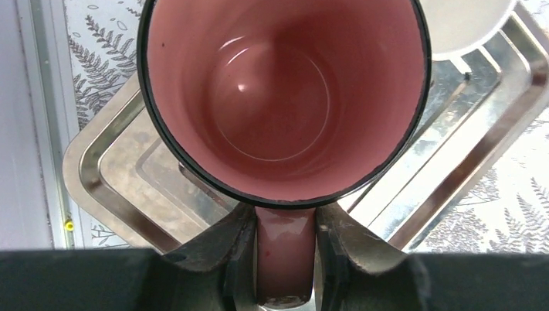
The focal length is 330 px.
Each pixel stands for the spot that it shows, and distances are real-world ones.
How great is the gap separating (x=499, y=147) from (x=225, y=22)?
27.1cm

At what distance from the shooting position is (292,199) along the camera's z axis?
95 millimetres

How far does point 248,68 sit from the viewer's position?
0.477 feet

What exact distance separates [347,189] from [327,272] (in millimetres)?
24

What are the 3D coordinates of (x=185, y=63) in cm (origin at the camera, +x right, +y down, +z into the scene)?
(-3.0, -3.2, 11.6)

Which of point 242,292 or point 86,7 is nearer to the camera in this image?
point 242,292

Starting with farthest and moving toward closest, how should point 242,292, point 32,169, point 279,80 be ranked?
point 32,169, point 279,80, point 242,292

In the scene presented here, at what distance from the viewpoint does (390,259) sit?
67 mm

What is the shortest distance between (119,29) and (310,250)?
0.724 ft

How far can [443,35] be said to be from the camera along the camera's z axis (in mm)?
198

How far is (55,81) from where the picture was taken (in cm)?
26.5

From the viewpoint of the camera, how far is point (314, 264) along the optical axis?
11.4 cm

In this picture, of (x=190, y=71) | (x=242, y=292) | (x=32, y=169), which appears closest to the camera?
(x=242, y=292)

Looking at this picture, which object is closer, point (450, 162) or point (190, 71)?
point (190, 71)

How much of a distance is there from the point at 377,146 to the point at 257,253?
51 mm

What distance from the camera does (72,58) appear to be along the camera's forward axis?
0.810ft

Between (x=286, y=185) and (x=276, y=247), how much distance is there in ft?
0.07

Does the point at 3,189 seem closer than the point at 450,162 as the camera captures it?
Yes

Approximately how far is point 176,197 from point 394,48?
0.683ft

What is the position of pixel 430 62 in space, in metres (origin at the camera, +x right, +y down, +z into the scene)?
(0.046, -0.028, 0.095)

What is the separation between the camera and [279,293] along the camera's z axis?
0.11 m

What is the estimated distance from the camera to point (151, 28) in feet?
0.31

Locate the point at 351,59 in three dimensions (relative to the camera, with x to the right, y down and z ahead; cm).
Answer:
(3.0, -3.7, 12.7)
